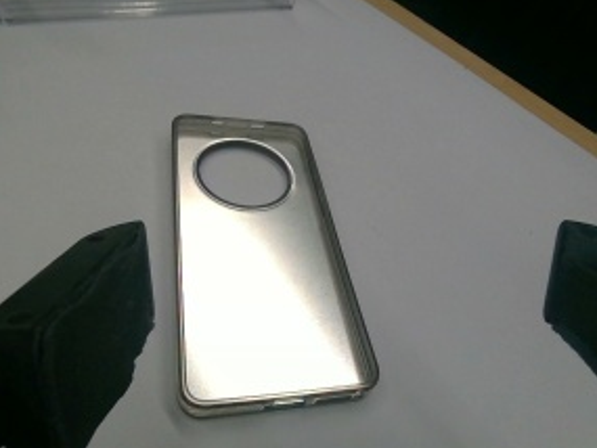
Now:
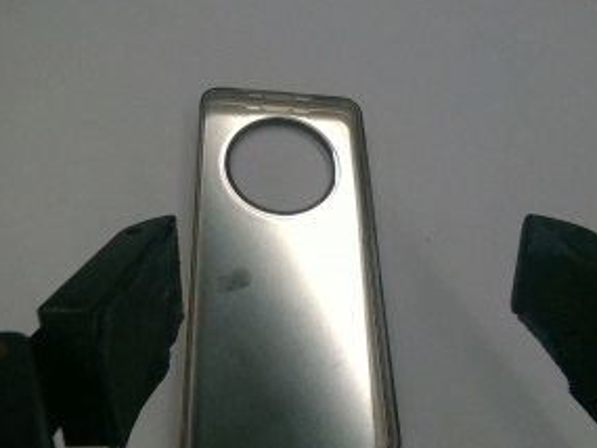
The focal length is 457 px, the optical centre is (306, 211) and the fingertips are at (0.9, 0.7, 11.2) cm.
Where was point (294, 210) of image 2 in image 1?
[259, 205]
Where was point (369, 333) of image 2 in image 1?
[338, 293]
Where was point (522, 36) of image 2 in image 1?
[422, 94]
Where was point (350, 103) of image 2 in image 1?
[297, 128]
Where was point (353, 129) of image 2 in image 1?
[301, 149]
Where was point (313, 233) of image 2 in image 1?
[277, 222]
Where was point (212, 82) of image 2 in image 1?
[179, 113]
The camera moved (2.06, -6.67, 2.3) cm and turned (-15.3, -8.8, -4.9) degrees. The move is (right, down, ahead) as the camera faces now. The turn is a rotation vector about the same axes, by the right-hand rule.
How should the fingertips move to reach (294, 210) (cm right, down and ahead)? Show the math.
In image 1: (259, 205)
Lens distortion: small
Without the rotation = (259, 205) rotated by (15.3, 8.8, 4.9) degrees = (335, 79)
Shift in y = 79 - 210 = -131 px
Pixels from centre = 79 - 211 = -132 px
Depth = (focal length * move down - pixels from centre * move ahead) / shift = (457 * (-6.67) - (-132) * 2.3) / (-131) = (-3048.19 - (-303.6)) / (-131) = -2744.59 / (-131) = 21.0 cm
Right of the camera = (x - centre x) * depth / focal length = (294 - 306) * 21.0 / 457 = -0.6 cm
Down from the camera = (y - centre y) * depth / focal length = (210 - 211) * 21.0 / 457 = 0.0 cm
From the fingertips = (right, down, depth) - fingertips = (-0.6, 0.0, 21.0) - (0.9, 0.7, 11.2) = (-1.5, -0.7, 9.8) cm
Between the fingers? no
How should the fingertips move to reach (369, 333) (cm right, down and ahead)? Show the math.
In image 1: (338, 293)
Lens distortion: small
Without the rotation = (338, 293) rotated by (15.3, 8.8, 4.9) degrees = (407, 176)
Shift in y = 176 - 333 = -157 px
Pixels from centre = 176 - 211 = -35 px
Depth = (focal length * move down - pixels from centre * move ahead) / shift = (457 * (-6.67) - (-35) * 2.3) / (-157) = (-3048.19 - (-80.5)) / (-157) = -2967.69 / (-157) = 18.9 cm
Right of the camera = (x - centre x) * depth / focal length = (369 - 306) * 18.9 / 457 = 2.6 cm
Down from the camera = (y - centre y) * depth / focal length = (333 - 211) * 18.9 / 457 = 5.0 cm
From the fingertips = (right, down, depth) - fingertips = (2.6, 5.0, 18.9) - (0.9, 0.7, 11.2) = (1.7, 4.3, 7.7) cm
Between the fingers? no
